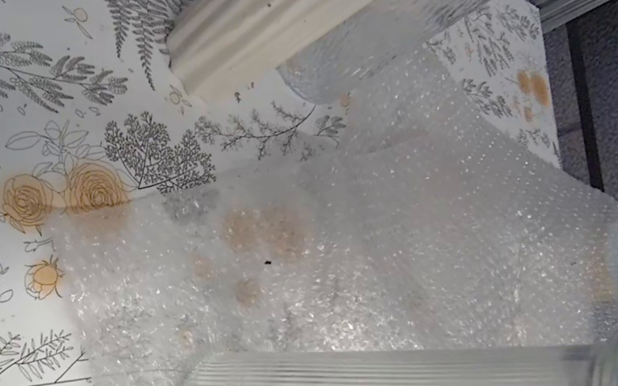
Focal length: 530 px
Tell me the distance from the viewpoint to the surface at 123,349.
I'd estimate 270 millimeters.
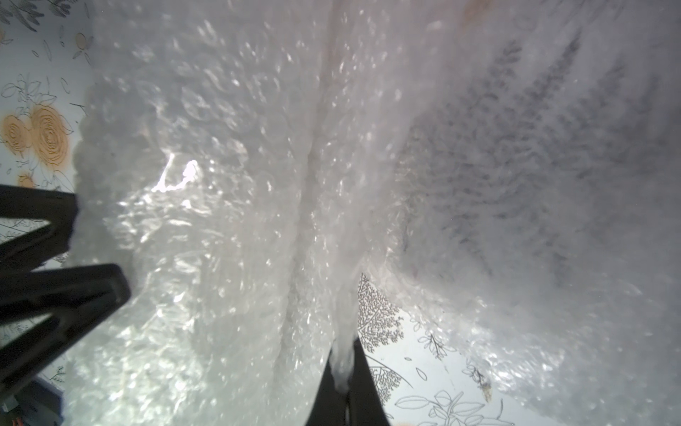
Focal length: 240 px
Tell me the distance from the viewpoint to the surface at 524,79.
I'd estimate 102 millimeters.
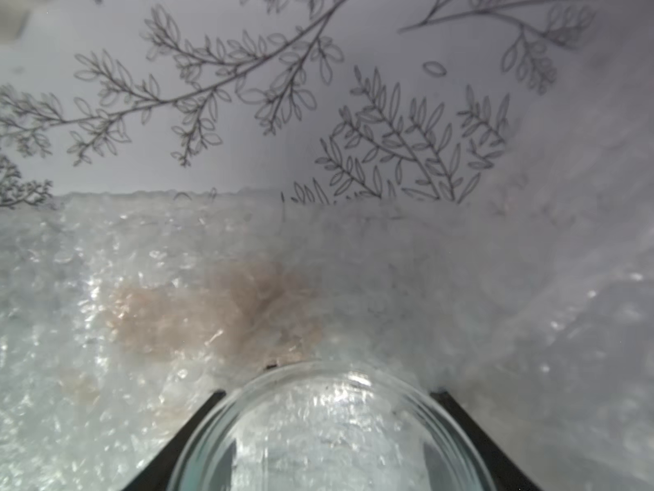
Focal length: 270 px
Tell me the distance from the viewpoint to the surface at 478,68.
I'd estimate 68 millimeters.
